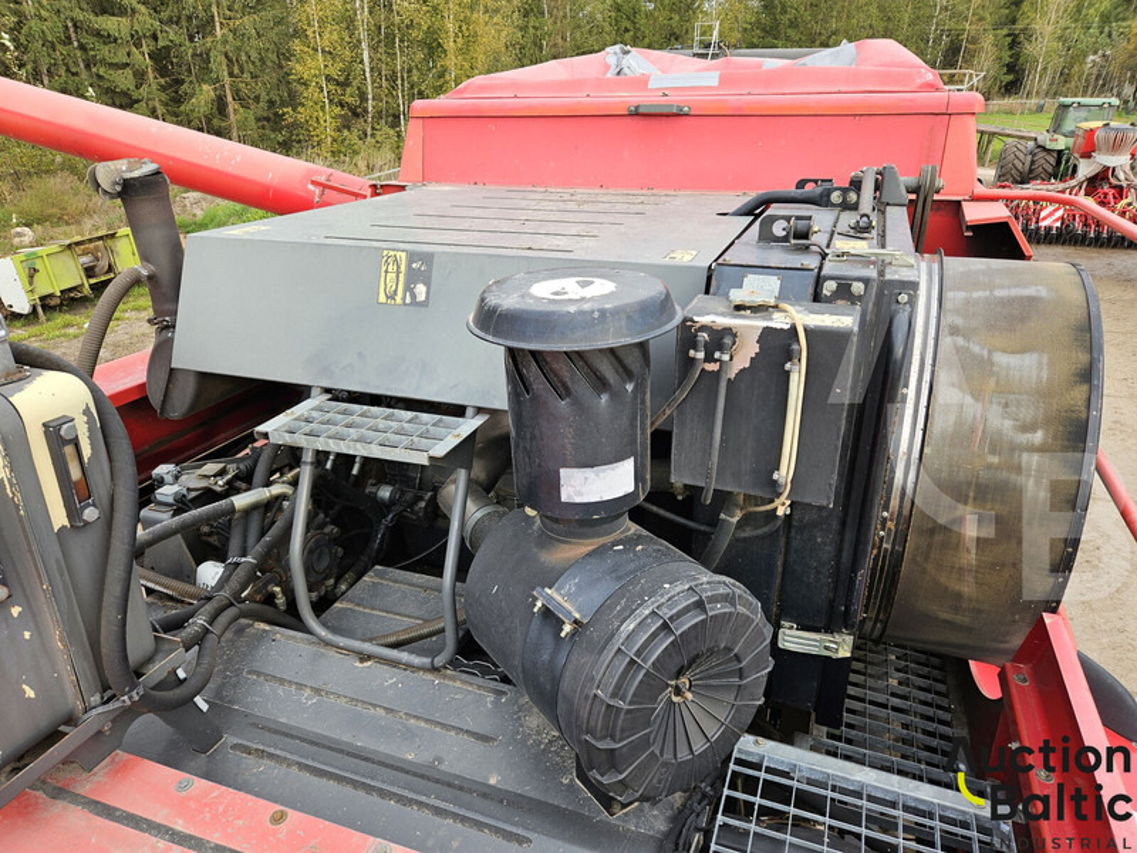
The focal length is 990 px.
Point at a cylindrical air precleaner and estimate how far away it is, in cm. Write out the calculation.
Location: (577, 383)
Opposite edges: (572, 272), (586, 519)
Size in pixels = √((586 − 572)² + (519 − 272)²) = 247 px
True size ≈ 34.5 cm
Distance from the camera = focal length × true size ÷ size in pixels = 990 × 34.5 ÷ 247 = 138.3 cm
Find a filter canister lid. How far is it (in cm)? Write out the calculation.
Location: (574, 309)
Opposite edges: (472, 314), (677, 306)
Size in pixels = √((677 − 472)² + (314 − 306)²) = 205 px
True size ≈ 27.5 cm
Distance from the camera = focal length × true size ÷ size in pixels = 990 × 27.5 ÷ 205 = 132.8 cm
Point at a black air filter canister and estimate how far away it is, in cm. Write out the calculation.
Location: (593, 565)
Opposite edges: (546, 275), (657, 795)
Size in pixels = √((657 − 546)² + (795 − 275)²) = 532 px
True size ≈ 74.4 cm
Distance from the camera = focal length × true size ÷ size in pixels = 990 × 74.4 ÷ 532 = 138.5 cm
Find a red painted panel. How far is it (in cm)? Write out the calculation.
Location: (677, 149)
Opposite edges: (408, 154), (941, 145)
Size in pixels = √((941 − 408)² + (154 − 145)²) = 533 px
True size ≈ 163.6 cm
Distance from the camera = focal length × true size ÷ size in pixels = 990 × 163.6 ÷ 533 = 303.9 cm
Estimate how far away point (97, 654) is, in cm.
141.6
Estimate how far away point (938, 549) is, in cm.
159.2
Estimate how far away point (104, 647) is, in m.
1.39
